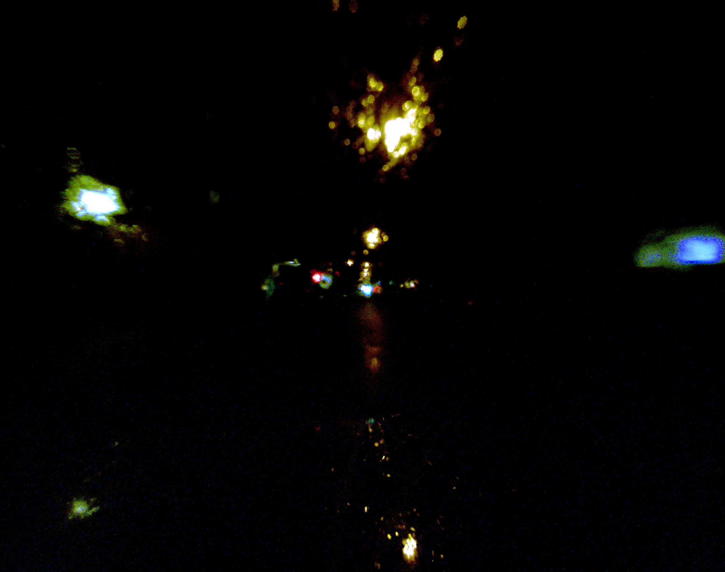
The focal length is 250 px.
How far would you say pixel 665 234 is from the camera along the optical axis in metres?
7.69

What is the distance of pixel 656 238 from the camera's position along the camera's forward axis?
8.24 meters

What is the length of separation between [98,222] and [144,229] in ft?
32.3

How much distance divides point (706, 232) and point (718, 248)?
2.32ft

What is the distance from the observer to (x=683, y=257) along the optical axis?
7.90 m

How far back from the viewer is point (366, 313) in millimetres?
15623

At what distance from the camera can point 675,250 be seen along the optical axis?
806 centimetres

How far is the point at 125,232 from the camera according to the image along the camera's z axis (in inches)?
691

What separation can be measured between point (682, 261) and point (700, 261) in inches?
15.5

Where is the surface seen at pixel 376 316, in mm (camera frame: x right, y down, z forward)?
(675, 1502, 13659)

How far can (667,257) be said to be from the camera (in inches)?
326

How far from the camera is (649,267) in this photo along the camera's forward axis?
8424mm

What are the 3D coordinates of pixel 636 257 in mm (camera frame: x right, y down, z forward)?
(9052, -1041, 8460)

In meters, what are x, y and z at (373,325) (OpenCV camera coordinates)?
(0.40, 1.53, 10.67)

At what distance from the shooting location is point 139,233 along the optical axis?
17.6 m
